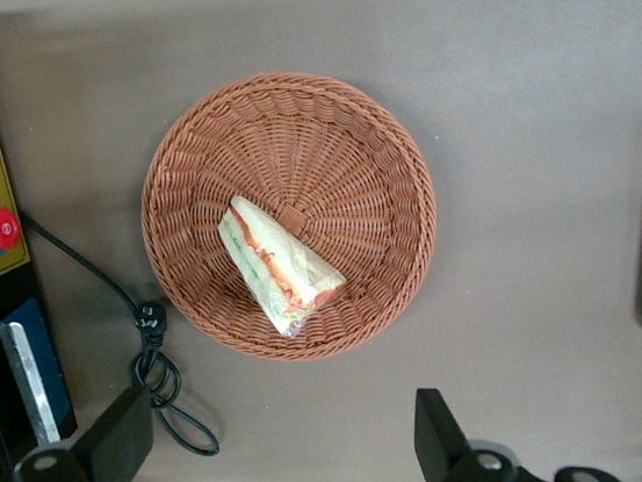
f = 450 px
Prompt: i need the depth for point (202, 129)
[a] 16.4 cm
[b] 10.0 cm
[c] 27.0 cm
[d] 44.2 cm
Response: d

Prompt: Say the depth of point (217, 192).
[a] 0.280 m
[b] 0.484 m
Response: b

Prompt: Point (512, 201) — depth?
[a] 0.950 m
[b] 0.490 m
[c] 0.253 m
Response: b

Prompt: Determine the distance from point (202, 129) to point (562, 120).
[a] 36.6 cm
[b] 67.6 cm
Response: a

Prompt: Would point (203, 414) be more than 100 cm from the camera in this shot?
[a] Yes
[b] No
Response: b

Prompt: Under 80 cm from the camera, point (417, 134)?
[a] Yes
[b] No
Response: a

